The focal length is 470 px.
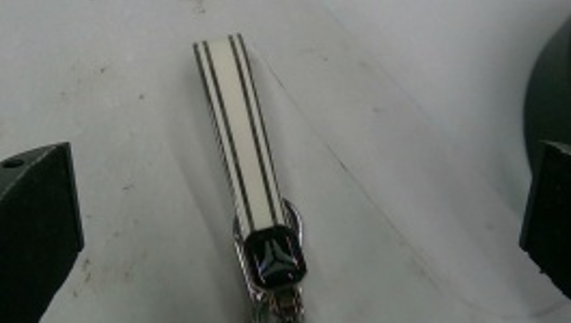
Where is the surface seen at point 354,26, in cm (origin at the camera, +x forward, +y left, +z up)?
(18.3, -2.6, 5.2)

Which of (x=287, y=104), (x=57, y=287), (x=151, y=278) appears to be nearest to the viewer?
(x=57, y=287)

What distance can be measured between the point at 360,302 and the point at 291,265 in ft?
0.085

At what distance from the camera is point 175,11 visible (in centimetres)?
18.2

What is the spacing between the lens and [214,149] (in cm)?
15.8

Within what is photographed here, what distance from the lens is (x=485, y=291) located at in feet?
0.480

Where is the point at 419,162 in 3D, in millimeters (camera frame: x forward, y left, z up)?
(162, -45, 0)

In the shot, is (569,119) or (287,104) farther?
(287,104)

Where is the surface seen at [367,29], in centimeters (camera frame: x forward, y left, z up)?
(18.3, -3.1, 5.2)

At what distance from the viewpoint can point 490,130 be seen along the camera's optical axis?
0.550ft

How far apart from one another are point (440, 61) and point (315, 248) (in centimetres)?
8.6

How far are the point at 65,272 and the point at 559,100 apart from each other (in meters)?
0.144

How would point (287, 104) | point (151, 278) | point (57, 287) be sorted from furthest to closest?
point (287, 104) → point (151, 278) → point (57, 287)

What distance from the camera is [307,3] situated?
0.186 meters

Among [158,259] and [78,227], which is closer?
[78,227]

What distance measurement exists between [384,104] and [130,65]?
95mm

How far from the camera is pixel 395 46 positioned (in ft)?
0.591

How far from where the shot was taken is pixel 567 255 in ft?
0.288

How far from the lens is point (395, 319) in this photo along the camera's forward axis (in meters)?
0.142

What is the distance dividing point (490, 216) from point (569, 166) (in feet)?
0.241

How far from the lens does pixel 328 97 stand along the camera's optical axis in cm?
17.0

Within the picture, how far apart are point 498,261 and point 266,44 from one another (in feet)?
0.355

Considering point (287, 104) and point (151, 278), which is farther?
point (287, 104)
